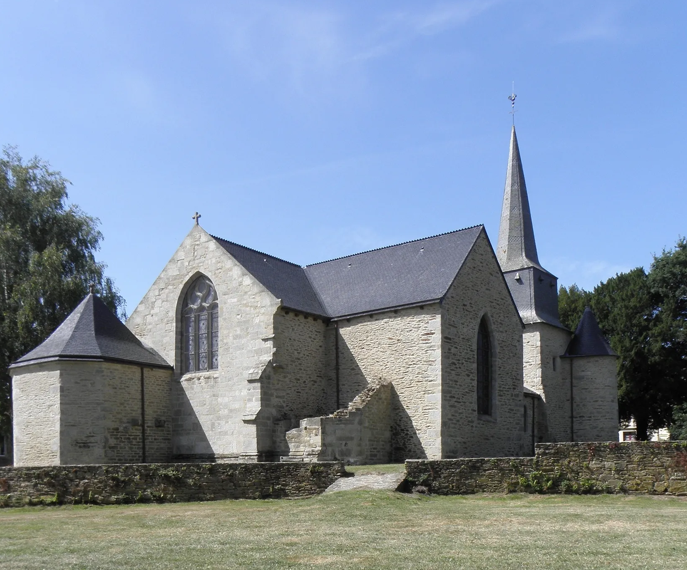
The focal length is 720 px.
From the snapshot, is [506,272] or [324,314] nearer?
[324,314]

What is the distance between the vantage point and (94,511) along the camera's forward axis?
45.7 ft

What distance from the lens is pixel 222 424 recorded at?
75.4 ft

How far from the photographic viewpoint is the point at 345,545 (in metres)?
9.36

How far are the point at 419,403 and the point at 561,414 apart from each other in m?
11.6

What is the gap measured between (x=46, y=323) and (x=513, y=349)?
17.9 metres

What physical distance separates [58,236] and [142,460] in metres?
12.5

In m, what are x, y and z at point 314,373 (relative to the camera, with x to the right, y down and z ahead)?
(-0.98, 2.96, 23.91)

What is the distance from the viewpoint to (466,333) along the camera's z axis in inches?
912

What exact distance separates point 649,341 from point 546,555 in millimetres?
31845

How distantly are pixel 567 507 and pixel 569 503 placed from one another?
742mm

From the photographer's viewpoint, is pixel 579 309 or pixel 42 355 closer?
pixel 42 355

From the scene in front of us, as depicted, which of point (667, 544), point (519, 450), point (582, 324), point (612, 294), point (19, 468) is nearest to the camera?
point (667, 544)

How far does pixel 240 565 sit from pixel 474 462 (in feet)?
26.9

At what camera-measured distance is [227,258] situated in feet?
79.5

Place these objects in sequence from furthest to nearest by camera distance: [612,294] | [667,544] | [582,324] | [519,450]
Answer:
1. [612,294]
2. [582,324]
3. [519,450]
4. [667,544]

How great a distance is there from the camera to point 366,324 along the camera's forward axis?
23676 mm

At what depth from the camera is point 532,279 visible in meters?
31.9

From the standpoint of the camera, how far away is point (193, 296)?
2515cm

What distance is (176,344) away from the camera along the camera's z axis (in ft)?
81.5

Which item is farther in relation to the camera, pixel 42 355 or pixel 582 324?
pixel 582 324

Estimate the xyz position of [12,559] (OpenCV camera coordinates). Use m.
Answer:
(-4.10, 3.40, 8.91)

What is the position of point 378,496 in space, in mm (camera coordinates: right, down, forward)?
(681, 4129, 14054)
